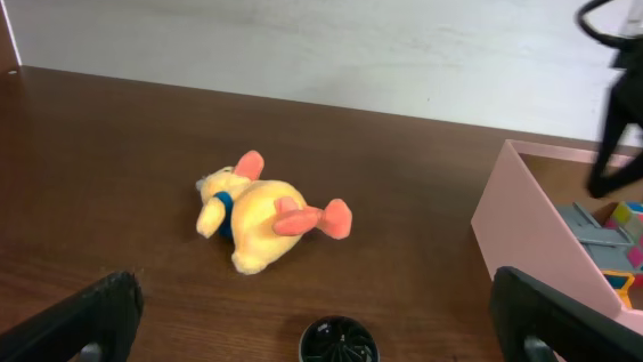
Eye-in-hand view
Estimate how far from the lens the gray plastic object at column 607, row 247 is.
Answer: 332 millimeters
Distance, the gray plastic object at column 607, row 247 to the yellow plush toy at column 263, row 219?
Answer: 309 millimeters
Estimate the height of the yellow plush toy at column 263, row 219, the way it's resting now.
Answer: 62 millimeters
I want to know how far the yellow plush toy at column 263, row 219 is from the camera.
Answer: 296 millimeters
